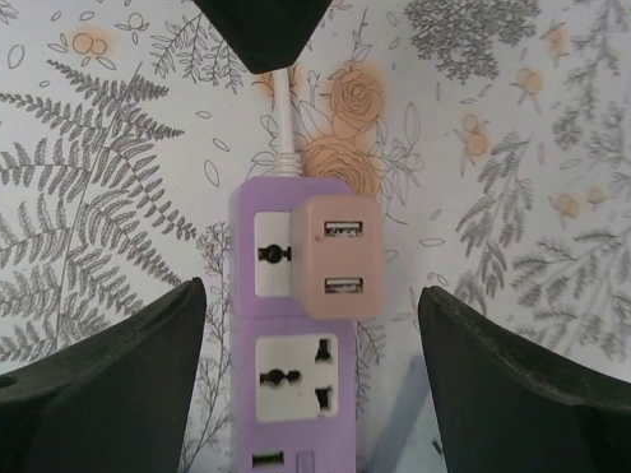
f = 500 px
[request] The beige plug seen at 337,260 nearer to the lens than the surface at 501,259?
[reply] Yes
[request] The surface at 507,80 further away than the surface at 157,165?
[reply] Yes
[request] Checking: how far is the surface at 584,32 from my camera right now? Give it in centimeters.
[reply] Close to 27.3 cm.
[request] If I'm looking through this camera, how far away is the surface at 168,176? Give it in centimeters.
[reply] About 22.0 cm.
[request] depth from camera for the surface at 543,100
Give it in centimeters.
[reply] The surface at 543,100 sits about 26.6 cm away.
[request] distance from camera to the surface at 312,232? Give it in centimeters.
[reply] Looks like 15.8 cm.
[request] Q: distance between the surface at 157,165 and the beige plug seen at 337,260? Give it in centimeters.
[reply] It's about 10.5 cm.
